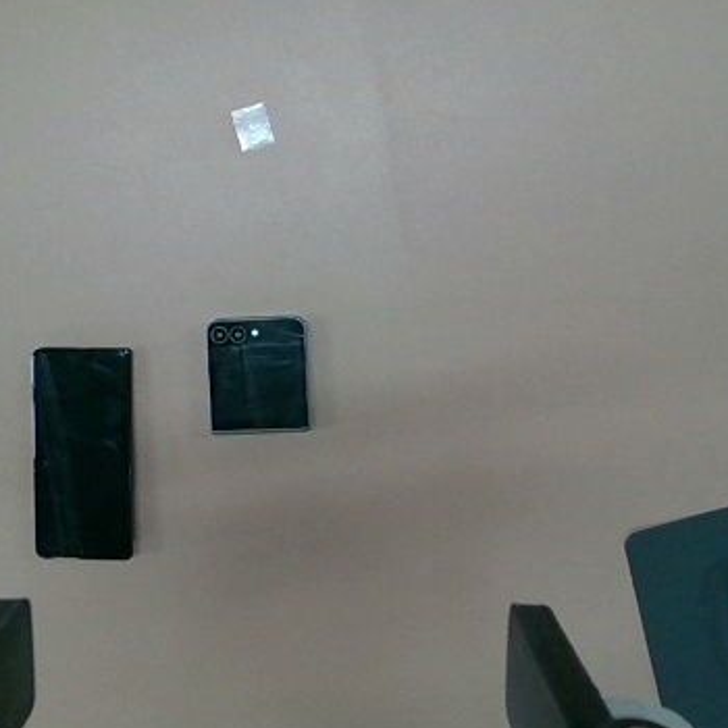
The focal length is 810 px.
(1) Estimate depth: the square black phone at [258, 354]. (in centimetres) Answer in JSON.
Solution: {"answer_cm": 58}
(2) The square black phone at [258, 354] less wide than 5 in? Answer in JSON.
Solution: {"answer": true}
